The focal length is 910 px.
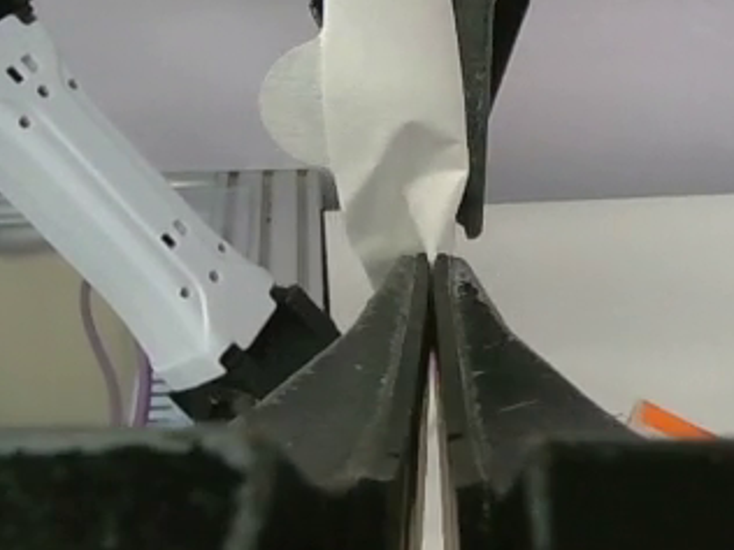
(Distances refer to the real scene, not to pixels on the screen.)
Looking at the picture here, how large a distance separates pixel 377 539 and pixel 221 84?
72.4 cm

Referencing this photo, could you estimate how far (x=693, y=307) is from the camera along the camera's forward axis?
2.277ft

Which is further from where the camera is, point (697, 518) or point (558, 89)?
point (558, 89)

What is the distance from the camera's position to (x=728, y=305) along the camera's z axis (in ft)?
2.283

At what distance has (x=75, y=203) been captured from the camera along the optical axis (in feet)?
1.428

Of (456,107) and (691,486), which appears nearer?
(691,486)

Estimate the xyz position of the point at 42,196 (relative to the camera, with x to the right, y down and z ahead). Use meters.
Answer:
(-0.151, -0.038, 0.435)

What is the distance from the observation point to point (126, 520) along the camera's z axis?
34 mm

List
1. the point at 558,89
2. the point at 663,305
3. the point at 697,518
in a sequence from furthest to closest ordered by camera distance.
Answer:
the point at 558,89 > the point at 663,305 > the point at 697,518

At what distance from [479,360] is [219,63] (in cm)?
66.7

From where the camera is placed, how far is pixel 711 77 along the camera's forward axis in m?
0.756

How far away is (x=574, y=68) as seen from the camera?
744 millimetres

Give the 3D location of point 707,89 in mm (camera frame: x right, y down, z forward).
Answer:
(299, -162, 764)

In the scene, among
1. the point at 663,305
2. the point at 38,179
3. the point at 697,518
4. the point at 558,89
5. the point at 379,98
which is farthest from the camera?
the point at 558,89

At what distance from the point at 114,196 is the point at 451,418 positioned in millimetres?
381

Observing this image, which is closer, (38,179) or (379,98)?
(379,98)

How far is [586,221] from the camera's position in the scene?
2.504 ft

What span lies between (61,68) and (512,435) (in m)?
0.409

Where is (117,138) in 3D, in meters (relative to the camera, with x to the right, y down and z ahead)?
(-0.121, -0.068, 0.449)

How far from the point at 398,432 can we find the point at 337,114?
0.064m

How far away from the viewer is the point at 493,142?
0.795 metres

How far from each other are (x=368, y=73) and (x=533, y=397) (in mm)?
64

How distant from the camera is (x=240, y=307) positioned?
1.553 feet
